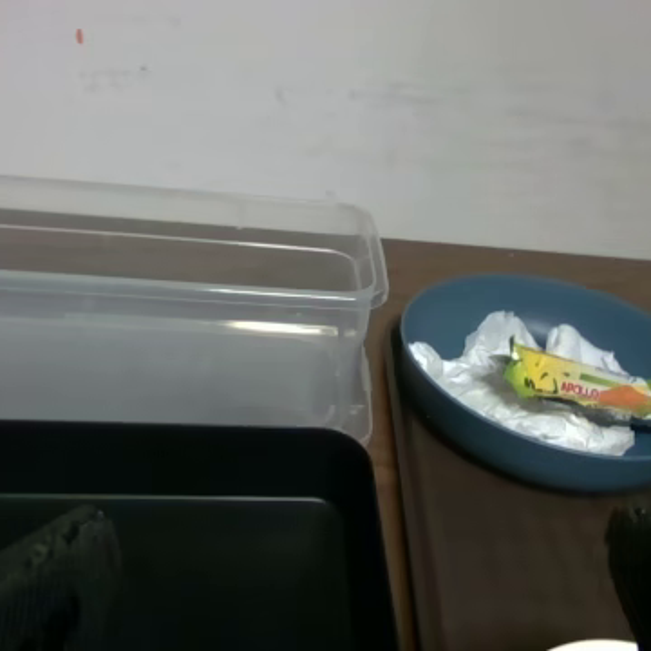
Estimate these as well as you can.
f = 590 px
- To place the snack wrapper near (x=545, y=377) at the black tray near (x=239, y=507), which direction across the image would it travel, left or right?
= left
- Are my jaws positioned on the left of the white tissue near (x=469, y=377)? True or false?
= true
- With the white tissue near (x=469, y=377) as the fixed target, is the black tray near (x=239, y=507) moved down or up in the image?
= up
- with the snack wrapper near (x=545, y=377) as reference, is the black tray near (x=239, y=507) up or down in the image
= down
